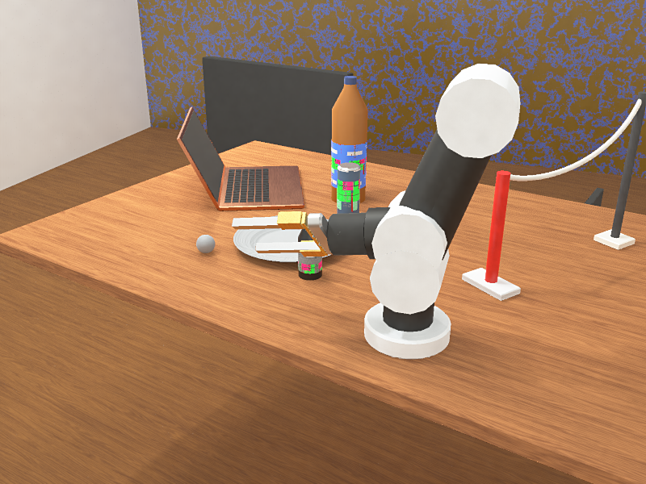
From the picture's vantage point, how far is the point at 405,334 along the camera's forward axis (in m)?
1.071

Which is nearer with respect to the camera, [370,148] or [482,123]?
[482,123]

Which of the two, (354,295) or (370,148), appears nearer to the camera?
(354,295)

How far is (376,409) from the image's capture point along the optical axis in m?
2.179

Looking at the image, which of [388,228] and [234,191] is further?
[234,191]

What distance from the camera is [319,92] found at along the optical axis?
9.986ft

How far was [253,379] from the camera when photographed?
7.631 feet

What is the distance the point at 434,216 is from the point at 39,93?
154.31 inches

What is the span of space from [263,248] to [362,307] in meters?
0.211

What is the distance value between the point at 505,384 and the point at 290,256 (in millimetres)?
555

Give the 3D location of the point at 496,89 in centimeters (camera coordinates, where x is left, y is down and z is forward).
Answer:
(-22.6, -20.0, 87.3)

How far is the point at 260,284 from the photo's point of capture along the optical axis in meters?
1.300

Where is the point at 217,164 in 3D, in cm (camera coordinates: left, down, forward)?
(28.9, -21.2, 183.5)

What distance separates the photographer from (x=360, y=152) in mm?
1644

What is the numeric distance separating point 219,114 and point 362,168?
6.309 ft

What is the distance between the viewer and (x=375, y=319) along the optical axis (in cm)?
111.4

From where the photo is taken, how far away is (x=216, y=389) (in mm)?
2276

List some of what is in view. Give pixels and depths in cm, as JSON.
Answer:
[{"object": "can", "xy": [348, 188], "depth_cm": 154.5}, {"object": "bottle", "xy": [349, 134], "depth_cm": 161.6}]
